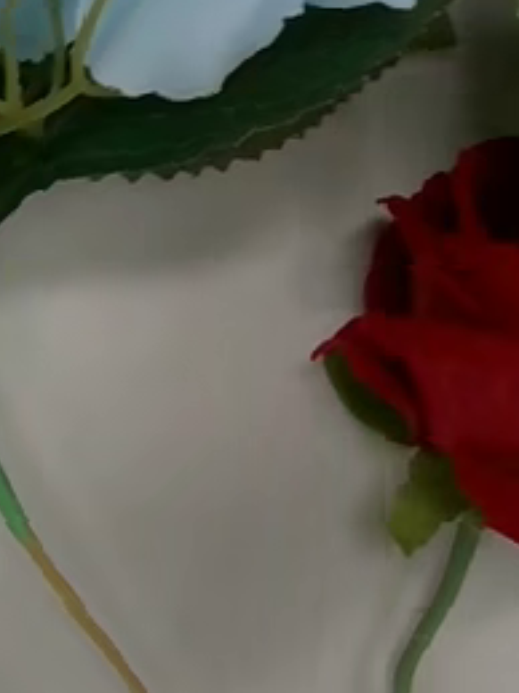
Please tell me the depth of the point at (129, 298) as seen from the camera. In this image, the depth of the point at (129, 298) is roughly 8.3 inches.
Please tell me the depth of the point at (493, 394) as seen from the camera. In this image, the depth of the point at (493, 394) is roughly 7.3 inches.
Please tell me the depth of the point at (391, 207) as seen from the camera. In this image, the depth of the point at (391, 207) is roughly 7.8 inches.
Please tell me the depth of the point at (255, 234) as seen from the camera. In this image, the depth of the point at (255, 234) is roughly 8.6 inches.
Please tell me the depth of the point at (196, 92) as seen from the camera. In this image, the depth of the point at (196, 92) is roughly 6.0 inches.
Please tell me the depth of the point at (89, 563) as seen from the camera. In this image, the depth of the point at (89, 563) is roughly 8.4 inches.
